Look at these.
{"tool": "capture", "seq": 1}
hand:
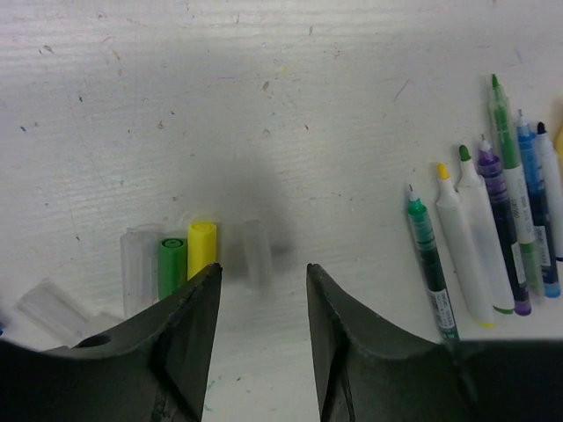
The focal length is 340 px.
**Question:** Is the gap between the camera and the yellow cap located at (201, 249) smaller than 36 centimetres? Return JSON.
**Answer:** {"result": true}

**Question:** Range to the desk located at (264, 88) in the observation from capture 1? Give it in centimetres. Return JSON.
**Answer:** {"result_cm": 13.6}

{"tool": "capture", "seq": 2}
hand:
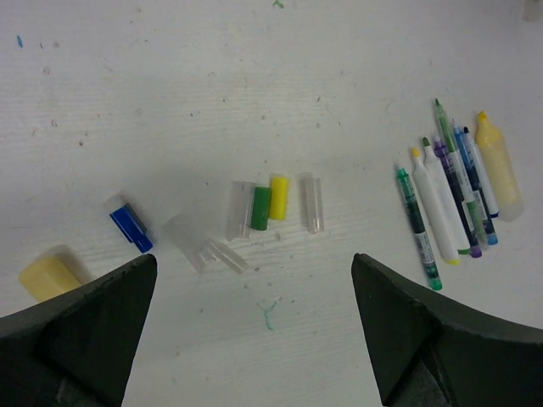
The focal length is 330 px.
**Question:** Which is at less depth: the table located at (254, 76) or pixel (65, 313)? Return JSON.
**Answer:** {"result": "pixel (65, 313)"}

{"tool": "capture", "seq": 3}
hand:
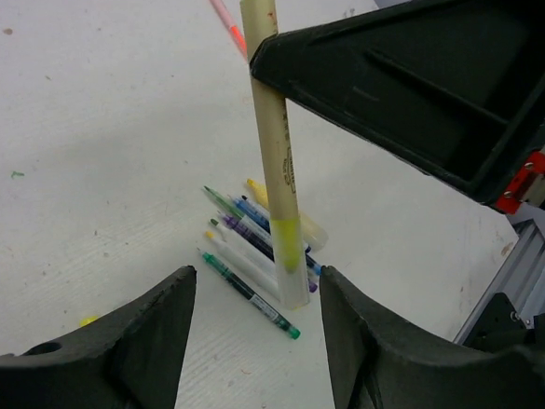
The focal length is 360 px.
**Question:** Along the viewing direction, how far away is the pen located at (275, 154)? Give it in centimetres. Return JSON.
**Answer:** {"result_cm": 12.6}

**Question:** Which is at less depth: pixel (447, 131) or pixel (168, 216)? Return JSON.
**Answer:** {"result": "pixel (447, 131)"}

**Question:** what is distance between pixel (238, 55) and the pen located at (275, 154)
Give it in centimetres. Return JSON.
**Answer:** {"result_cm": 32.9}

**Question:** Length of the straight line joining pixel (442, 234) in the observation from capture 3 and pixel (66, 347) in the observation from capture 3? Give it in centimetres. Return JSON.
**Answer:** {"result_cm": 50.1}

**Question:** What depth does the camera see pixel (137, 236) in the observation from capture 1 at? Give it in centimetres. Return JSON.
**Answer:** {"result_cm": 14.9}

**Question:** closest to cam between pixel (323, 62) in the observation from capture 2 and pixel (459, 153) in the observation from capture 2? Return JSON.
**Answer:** {"result": "pixel (323, 62) in the observation from capture 2"}

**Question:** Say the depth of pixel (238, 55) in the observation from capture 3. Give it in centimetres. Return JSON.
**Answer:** {"result_cm": 41.6}

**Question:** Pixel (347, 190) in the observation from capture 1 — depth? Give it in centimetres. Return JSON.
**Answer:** {"result_cm": 15.9}

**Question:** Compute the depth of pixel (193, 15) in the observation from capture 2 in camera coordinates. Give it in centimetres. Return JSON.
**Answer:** {"result_cm": 21.1}

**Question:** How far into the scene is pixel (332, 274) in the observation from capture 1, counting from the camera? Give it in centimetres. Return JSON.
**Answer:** {"result_cm": 17.5}

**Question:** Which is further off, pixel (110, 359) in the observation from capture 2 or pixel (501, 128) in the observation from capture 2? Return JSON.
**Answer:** {"result": "pixel (501, 128) in the observation from capture 2"}

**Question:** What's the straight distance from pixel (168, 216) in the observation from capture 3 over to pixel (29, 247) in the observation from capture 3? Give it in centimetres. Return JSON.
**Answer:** {"result_cm": 10.2}

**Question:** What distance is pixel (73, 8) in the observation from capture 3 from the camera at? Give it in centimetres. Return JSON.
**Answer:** {"result_cm": 33.7}

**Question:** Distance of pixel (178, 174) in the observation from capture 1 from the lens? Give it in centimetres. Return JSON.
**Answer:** {"result_cm": 14.2}

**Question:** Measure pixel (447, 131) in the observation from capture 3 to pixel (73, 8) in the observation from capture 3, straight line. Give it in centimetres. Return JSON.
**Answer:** {"result_cm": 36.0}

